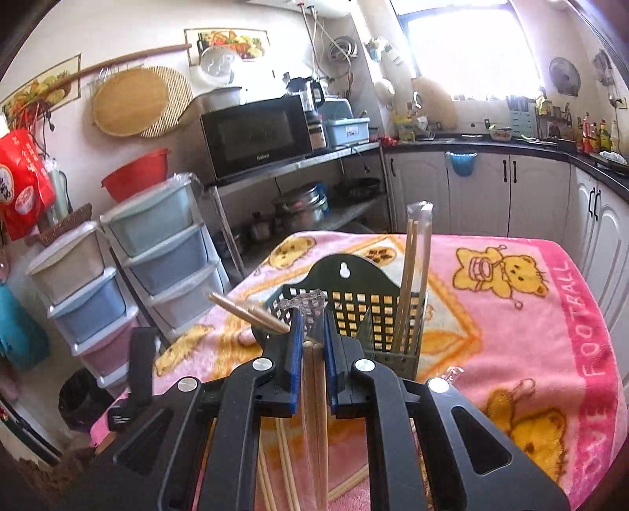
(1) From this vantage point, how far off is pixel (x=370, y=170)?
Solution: 1582 millimeters
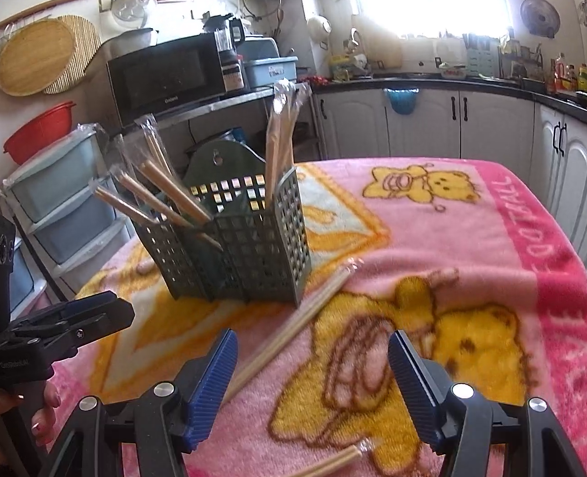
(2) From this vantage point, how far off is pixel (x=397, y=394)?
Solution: 171 millimeters
